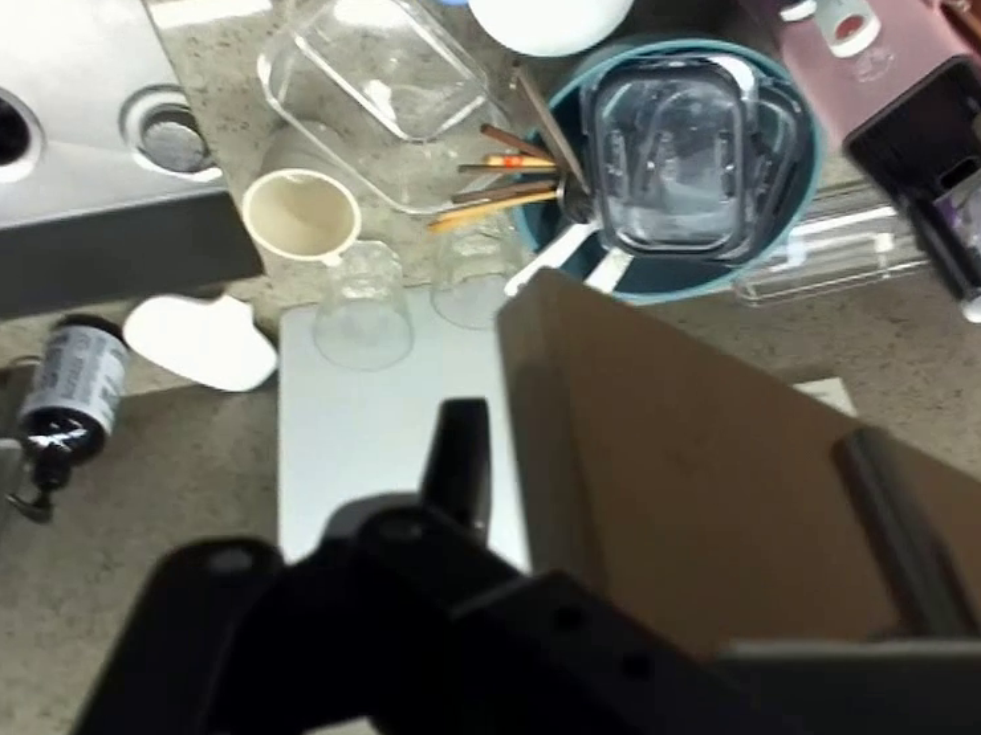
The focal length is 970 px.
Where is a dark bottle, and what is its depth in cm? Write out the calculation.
Location: (66, 421)
Endpoints: (30, 517), (104, 321)
Span in the image = sqrt((104 - 30)^2 + (517 - 321)^2) = 210 px
Real span ≈ 19.9 cm
Distance from the camera = focal length * real span / span in the image = 970 * 19.9 / 210 = 91.9 cm
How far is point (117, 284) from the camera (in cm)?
94.8
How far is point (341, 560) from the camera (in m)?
0.114
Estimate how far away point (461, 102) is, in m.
0.813
